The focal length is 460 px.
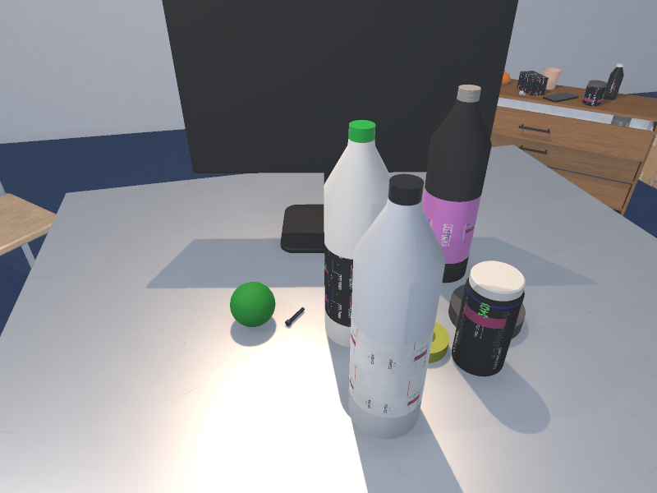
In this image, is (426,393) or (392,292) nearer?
(392,292)

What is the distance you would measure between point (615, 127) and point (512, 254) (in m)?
1.433

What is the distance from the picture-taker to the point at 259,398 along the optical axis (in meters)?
0.590

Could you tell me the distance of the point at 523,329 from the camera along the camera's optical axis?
0.689m

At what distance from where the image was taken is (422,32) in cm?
71.8

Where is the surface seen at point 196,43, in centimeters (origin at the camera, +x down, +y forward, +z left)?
(-31.7, 72.3, 20.6)

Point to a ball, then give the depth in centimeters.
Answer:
(252,304), 65.5 centimeters

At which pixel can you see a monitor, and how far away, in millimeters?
(327, 79), 756 millimeters

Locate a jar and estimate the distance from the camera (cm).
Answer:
(488, 317), 55.5 cm

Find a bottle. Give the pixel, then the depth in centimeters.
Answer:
(393, 312), 43.1 centimeters

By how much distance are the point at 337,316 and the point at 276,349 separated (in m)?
0.102

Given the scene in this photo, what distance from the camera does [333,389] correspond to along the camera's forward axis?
0.600 metres

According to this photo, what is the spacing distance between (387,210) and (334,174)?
14.9 cm

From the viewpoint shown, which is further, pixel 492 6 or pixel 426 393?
pixel 492 6

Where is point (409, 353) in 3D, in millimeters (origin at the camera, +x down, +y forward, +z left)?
(107, 464, -81)

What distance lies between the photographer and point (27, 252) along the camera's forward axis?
6.870 ft

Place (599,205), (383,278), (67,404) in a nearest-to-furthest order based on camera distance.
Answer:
(383,278) → (67,404) → (599,205)

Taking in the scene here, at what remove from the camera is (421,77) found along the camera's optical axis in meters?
0.756

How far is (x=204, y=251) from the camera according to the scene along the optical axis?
2.825 ft

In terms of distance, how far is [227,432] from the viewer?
55.0cm

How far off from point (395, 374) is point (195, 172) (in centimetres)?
55.3
